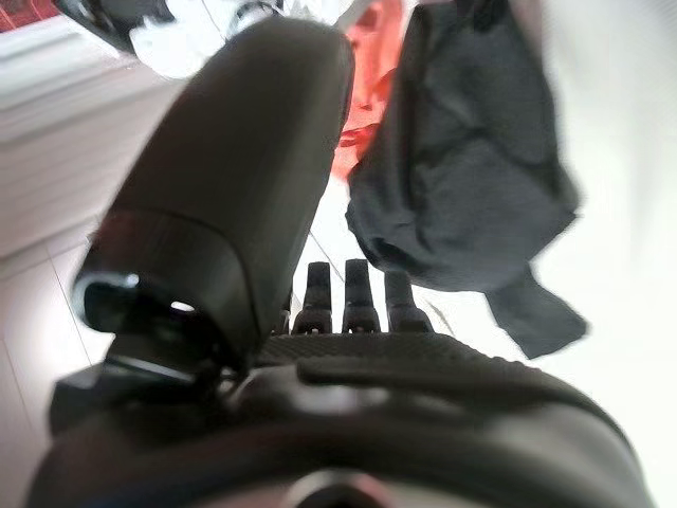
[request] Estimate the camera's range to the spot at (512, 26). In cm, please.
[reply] Roughly 26.9 cm
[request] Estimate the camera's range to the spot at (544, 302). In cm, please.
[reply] Roughly 38.0 cm
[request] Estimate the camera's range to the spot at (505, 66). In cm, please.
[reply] Roughly 27.9 cm
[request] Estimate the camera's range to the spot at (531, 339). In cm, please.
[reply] Roughly 41.7 cm
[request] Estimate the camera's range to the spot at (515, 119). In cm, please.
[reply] Roughly 28.7 cm
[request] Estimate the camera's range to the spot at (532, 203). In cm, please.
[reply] Roughly 30.1 cm
